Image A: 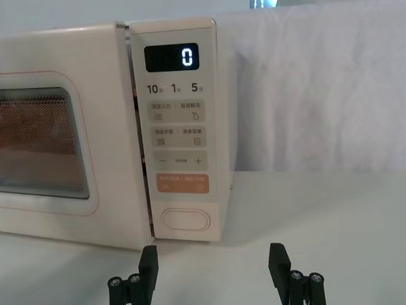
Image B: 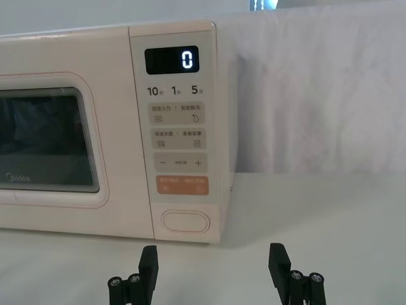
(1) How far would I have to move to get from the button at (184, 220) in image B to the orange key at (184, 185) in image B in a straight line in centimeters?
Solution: Around 4.5 cm.
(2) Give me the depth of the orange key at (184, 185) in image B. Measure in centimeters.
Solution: Around 30.7 cm.
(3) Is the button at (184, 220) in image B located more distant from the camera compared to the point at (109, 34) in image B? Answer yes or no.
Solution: Yes.
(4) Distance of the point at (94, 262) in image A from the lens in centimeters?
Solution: Around 32.0 cm.
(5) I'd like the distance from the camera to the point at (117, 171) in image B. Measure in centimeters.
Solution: Around 31.8 cm.
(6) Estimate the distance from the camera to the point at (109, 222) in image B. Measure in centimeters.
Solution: Around 34.6 cm.
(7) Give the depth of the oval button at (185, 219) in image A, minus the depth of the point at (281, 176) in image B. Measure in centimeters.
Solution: -21.5 cm.
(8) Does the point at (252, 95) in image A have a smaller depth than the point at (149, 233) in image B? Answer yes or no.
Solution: No.
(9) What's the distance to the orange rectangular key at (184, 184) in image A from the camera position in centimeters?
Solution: Around 30.7 cm.
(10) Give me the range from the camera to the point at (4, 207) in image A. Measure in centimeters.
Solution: Around 37.0 cm.
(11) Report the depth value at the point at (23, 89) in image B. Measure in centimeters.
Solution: Around 30.6 cm.
